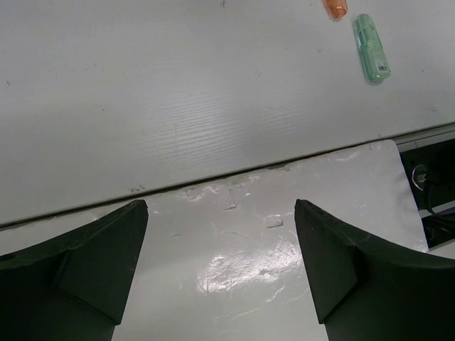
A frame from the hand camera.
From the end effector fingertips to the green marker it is 28.4cm.
